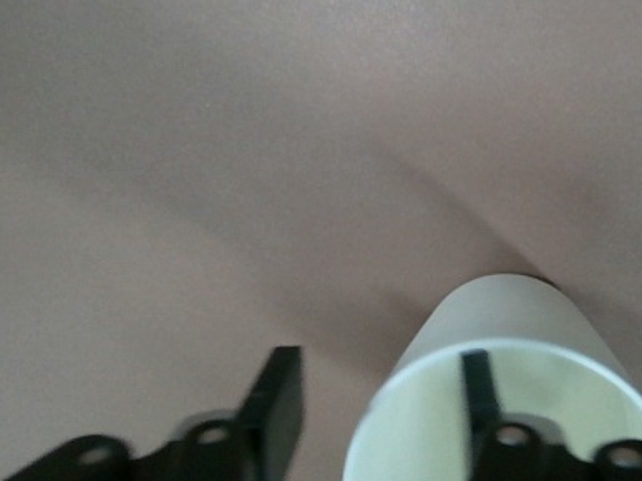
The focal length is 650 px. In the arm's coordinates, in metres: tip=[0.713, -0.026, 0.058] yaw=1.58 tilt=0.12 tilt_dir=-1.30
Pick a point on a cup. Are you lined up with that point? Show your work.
Cup: at (418, 455)
Going straight down, the gripper lands at: (378, 406)
Gap right in the image ≈ 0.008 m
Gap up in the image ≈ -0.026 m
Image right, in the arm's axes = (cos(yaw), sin(yaw)) = (cos(1.58), sin(1.58)) = (-0.009, 1.000)
Image up, in the arm's axes = (-sin(yaw), cos(yaw)) = (-1.000, -0.009)
Move = gap right × image right + gap up × image up = 0.008 × (-0.009, 1.000) + (-0.026) × (-1.000, -0.009) = (0.026, 0.008) m
New position = tip + move = (0.713, -0.026) + (0.026, 0.008) = (0.739, -0.018) m
Distance to move = √(0.026² + 0.008²) = 0.027 m
Lined up (within 0.02 m)? 0.027 ≥ 0.02, so no
